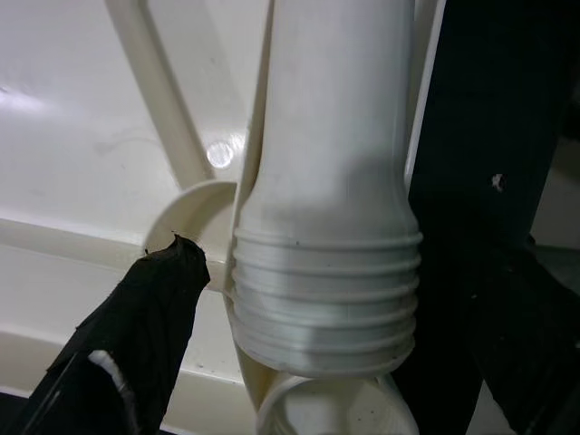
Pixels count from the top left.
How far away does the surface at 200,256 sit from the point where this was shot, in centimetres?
10 cm
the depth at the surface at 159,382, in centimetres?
7 cm
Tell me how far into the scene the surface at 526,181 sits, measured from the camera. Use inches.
6 in
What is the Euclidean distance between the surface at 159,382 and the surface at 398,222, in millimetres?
62 mm
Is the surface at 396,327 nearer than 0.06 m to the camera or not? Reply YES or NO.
NO
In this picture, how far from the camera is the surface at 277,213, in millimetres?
91 mm
